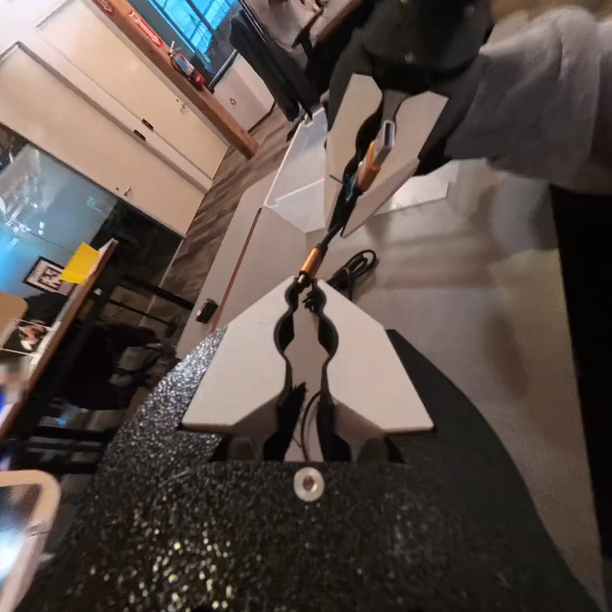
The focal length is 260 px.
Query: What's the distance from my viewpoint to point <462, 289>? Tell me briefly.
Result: 10.7 inches or so.
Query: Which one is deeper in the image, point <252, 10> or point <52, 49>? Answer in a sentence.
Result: Point <52, 49> is deeper.
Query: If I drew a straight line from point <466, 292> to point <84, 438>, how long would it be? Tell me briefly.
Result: Approximately 87.1 inches.
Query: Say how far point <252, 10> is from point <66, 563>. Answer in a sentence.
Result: It's about 88.4 inches.
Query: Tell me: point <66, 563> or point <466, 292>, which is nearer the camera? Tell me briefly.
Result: Going with point <66, 563>.
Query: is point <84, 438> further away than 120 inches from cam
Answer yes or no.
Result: No.
